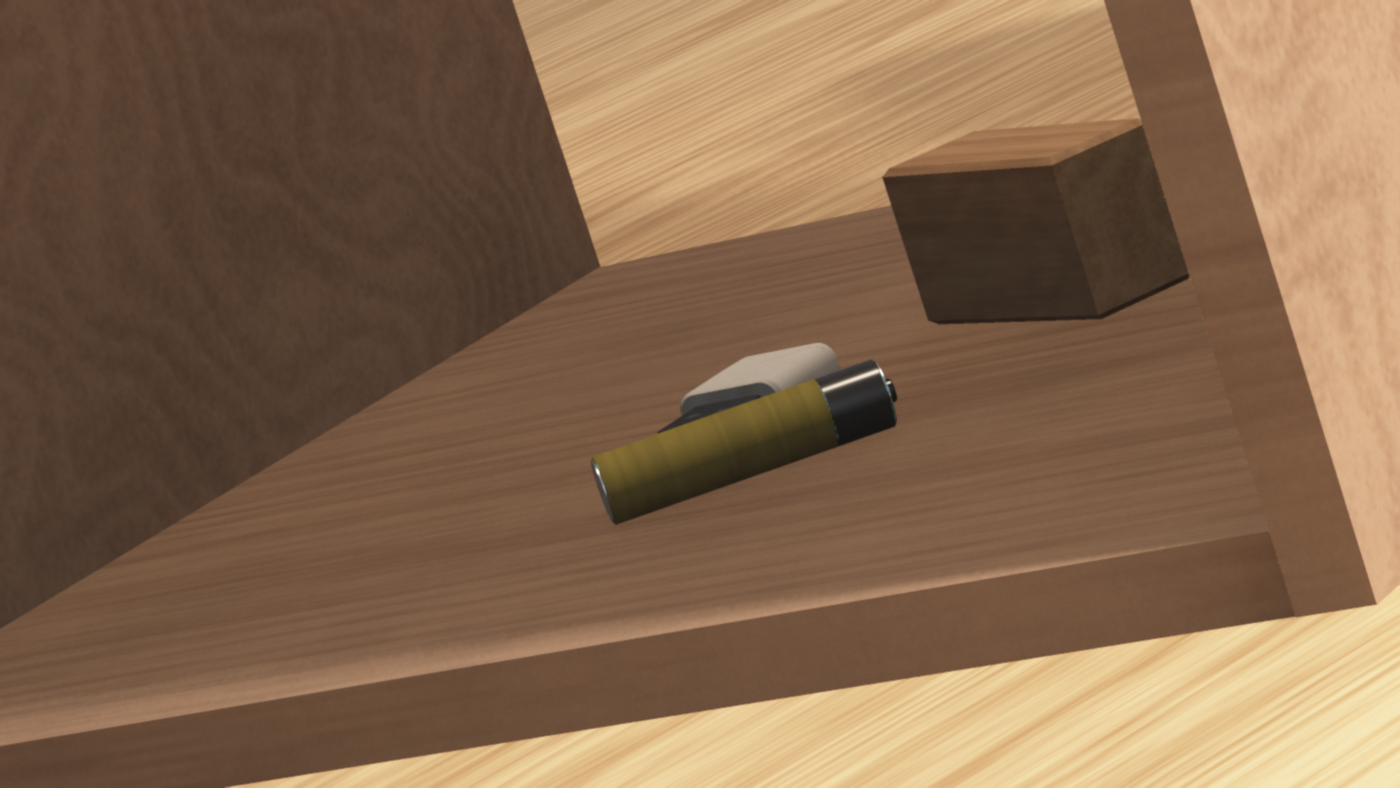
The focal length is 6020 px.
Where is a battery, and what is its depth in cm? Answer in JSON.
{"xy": [745, 441], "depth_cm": 87.1}
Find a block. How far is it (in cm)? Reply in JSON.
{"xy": [1036, 223], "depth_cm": 91.0}
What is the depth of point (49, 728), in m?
0.86
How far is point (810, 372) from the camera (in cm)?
90.7
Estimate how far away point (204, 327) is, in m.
1.00
